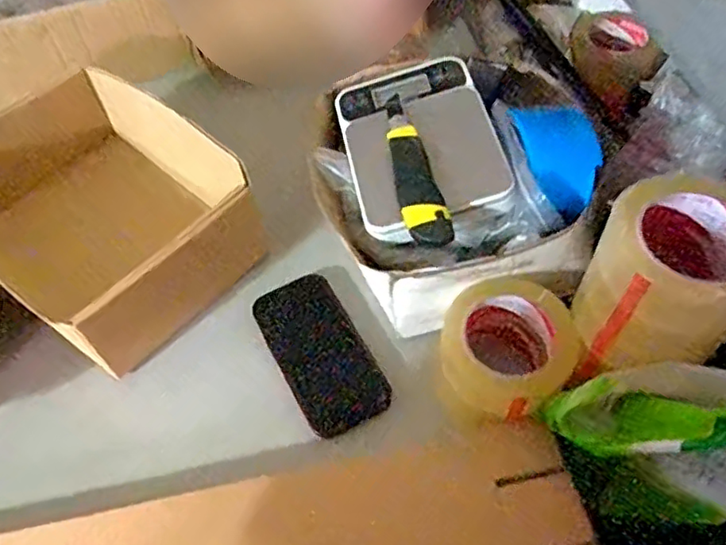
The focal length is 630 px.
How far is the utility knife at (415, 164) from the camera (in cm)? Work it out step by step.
Edges: (387, 101), (442, 245)
True size across the view ≈ 14.6 cm
Apparent size = √((442 - 387)² + (245 - 101)²) = 154 px
Depth = focal length × true size / apparent size = 630 × 14.6 / 154 = 59.7 cm
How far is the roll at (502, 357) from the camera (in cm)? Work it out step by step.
Edges: (439, 348), (583, 348)
True size across the view ≈ 12.5 cm
Apparent size = 583 - 439 = 144 px
Depth = focal length × true size / apparent size = 630 × 12.5 / 144 = 54.7 cm
